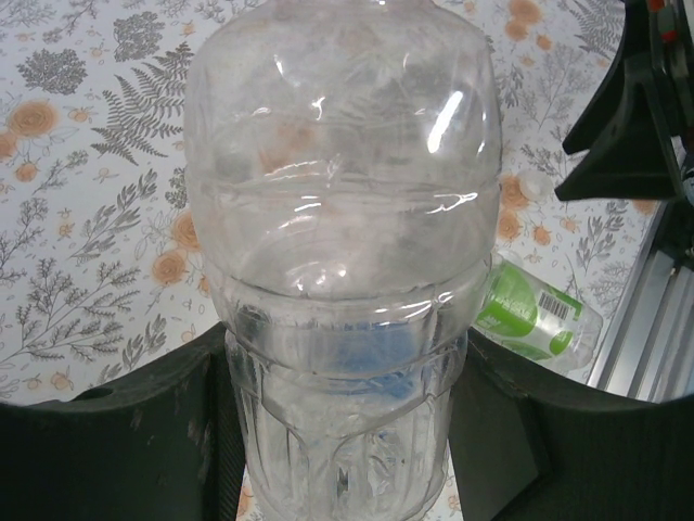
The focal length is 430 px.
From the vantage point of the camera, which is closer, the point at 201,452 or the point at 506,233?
the point at 201,452

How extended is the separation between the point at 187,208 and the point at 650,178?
1.212ft

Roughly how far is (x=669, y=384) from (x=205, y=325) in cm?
44.0

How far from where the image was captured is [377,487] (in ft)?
0.259

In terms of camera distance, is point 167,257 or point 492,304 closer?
point 492,304

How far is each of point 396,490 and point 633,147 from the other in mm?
281

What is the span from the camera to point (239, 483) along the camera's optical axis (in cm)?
12.1

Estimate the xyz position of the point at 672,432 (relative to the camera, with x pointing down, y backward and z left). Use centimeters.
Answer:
(1.7, -4.1, -3.2)

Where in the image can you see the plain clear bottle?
(342, 206)

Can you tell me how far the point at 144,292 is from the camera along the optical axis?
0.365 metres

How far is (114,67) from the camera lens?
0.437 meters

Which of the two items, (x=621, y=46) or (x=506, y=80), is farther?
(x=506, y=80)

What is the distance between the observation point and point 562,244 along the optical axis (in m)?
0.442

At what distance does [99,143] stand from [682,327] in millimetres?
610

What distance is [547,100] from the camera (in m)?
0.507

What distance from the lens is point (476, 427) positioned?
0.311 feet

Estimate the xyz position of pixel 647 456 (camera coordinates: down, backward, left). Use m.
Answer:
(0.021, -0.044, -0.032)

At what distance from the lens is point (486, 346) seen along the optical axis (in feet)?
0.339
